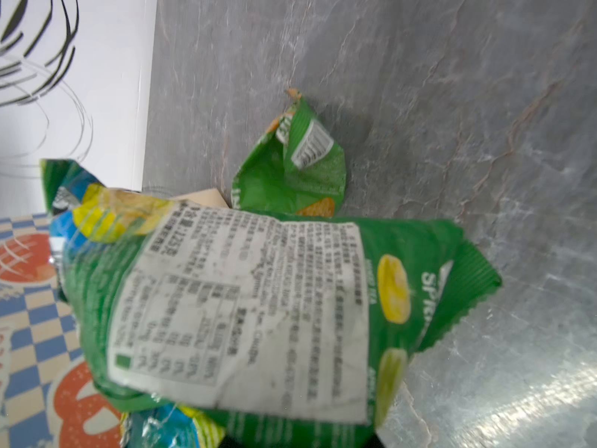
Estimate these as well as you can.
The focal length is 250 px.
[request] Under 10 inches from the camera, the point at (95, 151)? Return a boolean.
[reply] false
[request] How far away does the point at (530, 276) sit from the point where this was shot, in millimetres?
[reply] 130 millimetres
